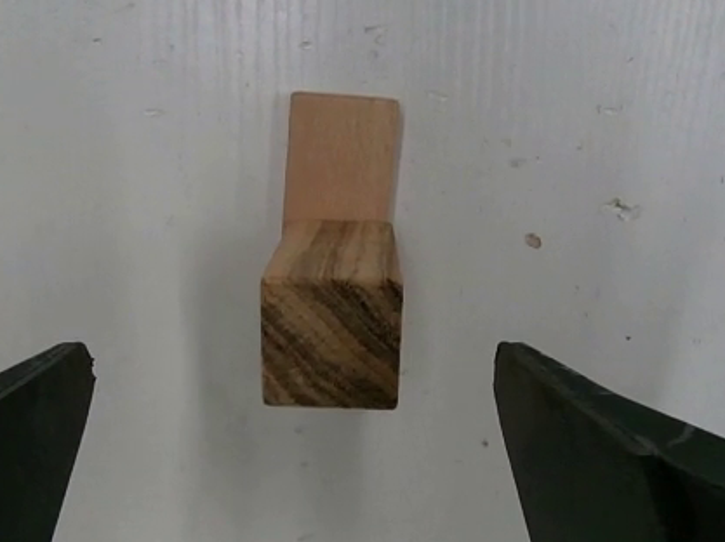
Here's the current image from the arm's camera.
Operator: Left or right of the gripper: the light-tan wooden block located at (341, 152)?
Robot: right
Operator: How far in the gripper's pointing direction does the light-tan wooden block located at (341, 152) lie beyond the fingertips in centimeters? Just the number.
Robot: 6.9
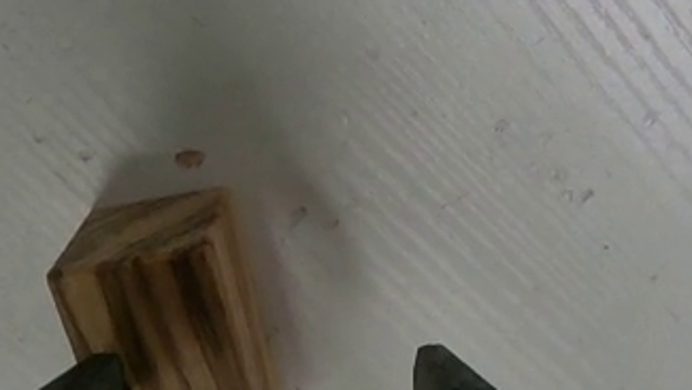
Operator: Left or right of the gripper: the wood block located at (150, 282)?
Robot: left
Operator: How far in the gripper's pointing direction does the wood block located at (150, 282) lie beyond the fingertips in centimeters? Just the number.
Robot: 0.8
